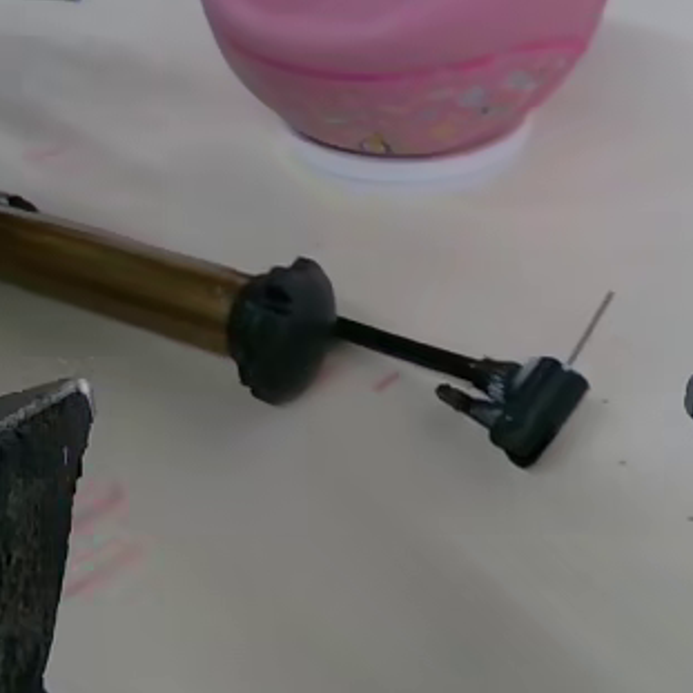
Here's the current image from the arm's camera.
Compute the depth of the black fitting at column 286, row 310 in camera coordinates. Round it. Use a full sentence.
=> Looking through the camera, the black fitting at column 286, row 310 is about 25 centimetres away.
Find the true width of the black fitting at column 286, row 310. Round it. Use a full sentence.
=> The width of the black fitting at column 286, row 310 is 3 centimetres.
